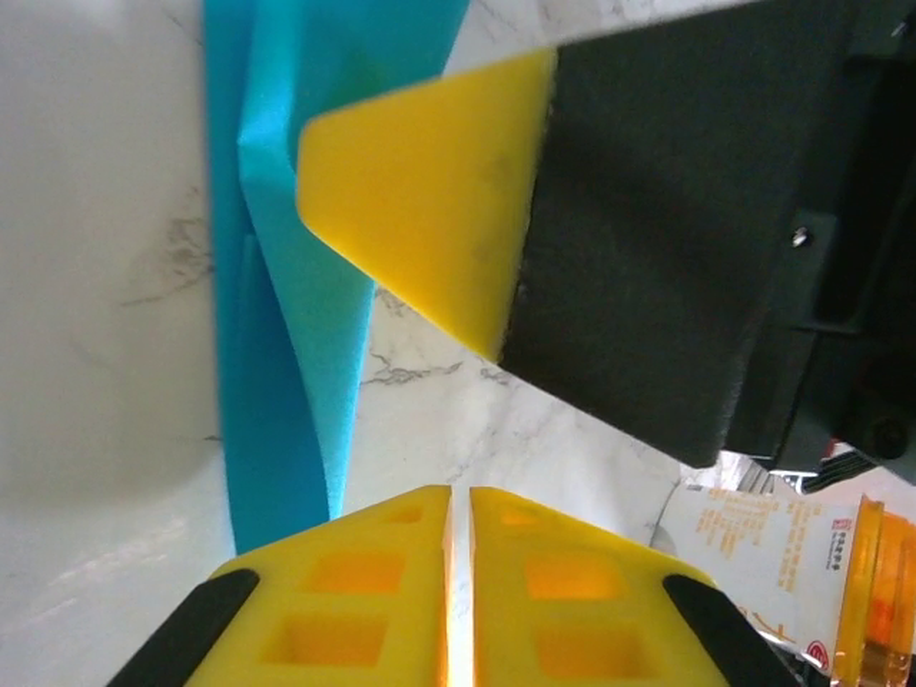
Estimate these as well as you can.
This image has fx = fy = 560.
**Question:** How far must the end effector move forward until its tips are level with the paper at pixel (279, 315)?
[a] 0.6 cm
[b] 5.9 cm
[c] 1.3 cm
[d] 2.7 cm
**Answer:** d

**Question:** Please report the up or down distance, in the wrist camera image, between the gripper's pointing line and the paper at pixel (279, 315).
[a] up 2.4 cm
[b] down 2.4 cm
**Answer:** a

